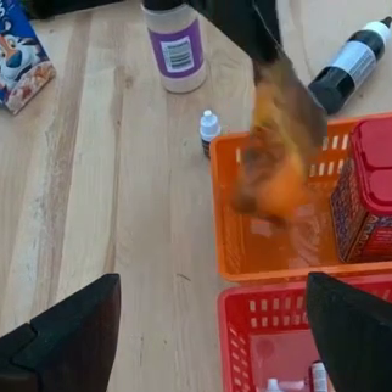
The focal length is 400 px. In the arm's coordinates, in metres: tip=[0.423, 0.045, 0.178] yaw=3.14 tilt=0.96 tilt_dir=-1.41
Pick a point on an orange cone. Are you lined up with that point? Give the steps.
Orange cone: at (275, 158)
Going straight down, the gripper lands at: (250, 390)
Offset right in the picture ≈ 0.030 m
Offset up in the picture ≈ 0.106 m
Picture right, in the arm's axes = (cos(yaw), sin(yaw)) = (cos(3.14), sin(3.14)) = (-1.000, 0.002)
Picture up, in the arm's axes = (-sin(yaw), cos(yaw)) = (-0.002, -1.000)
Move = offset right · picture right + offset up · picture up = 0.030 · (-1.000, 0.002) + 0.106 · (-0.002, -1.000) = (-0.030, -0.106) m
Target = tip + move = (0.423, 0.045) + (-0.030, -0.106) = (0.393, -0.061) m
Length of the move = √((-0.030)² + (-0.106)²) = 0.110 m
Lined up (within 0.02 m)? 0.110 ≥ 0.02, so no
